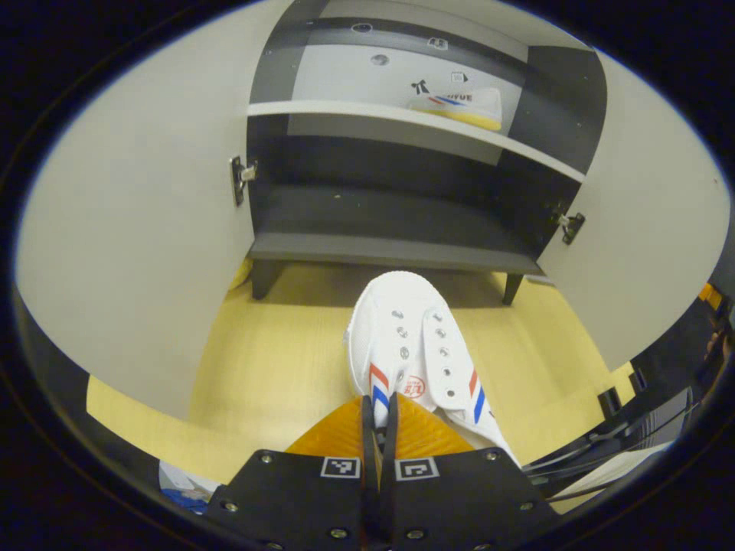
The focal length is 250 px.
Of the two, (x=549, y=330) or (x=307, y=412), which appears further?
(x=549, y=330)

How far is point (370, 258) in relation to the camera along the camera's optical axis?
0.255 meters

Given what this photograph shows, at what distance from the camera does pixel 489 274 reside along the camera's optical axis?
0.428 meters

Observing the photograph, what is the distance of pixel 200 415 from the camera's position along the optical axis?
0.179 metres

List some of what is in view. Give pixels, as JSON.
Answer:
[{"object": "white canvas shoe", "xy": [406, 348]}, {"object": "open shoe cabinet", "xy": [396, 221]}]

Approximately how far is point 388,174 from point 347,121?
0.147m

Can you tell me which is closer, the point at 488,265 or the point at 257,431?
the point at 257,431

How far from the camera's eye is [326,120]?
338mm

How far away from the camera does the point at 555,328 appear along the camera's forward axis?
32.8 cm

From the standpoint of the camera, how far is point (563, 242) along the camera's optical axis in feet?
0.780

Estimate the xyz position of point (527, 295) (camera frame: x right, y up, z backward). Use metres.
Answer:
(0.307, -0.043, -0.396)

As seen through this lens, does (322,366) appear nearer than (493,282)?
Yes

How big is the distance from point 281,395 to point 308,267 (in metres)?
0.227

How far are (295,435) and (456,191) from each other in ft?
1.770

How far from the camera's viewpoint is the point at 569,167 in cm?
17.8

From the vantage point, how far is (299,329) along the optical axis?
0.973ft

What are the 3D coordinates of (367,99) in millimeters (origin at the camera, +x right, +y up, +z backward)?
(-6, 350, -320)

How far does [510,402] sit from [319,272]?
0.349 m
